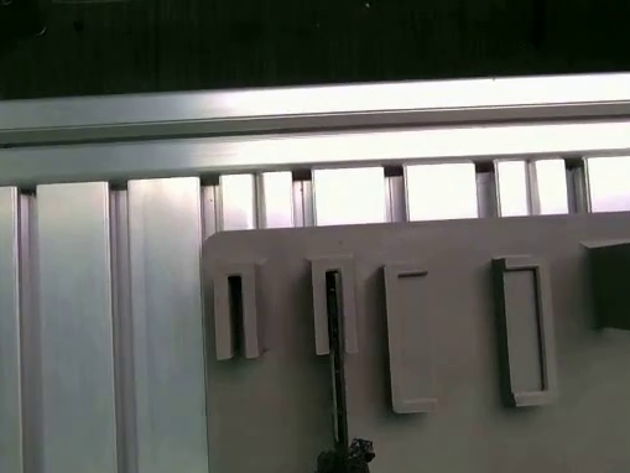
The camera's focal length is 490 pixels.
Less than 30 cm from the camera: is that where the ram at x=338, y=381 is?
[A] Yes [B] No
Answer: [A] Yes
Tell me the distance from the camera to the surface at x=423, y=144.
[A] 12 cm [B] 7 cm [C] 21 cm
Answer: [C] 21 cm
Find the distance between the slotted block at x=331, y=310 and the ram at x=338, y=381. A rough figure will do.
Answer: 3 cm
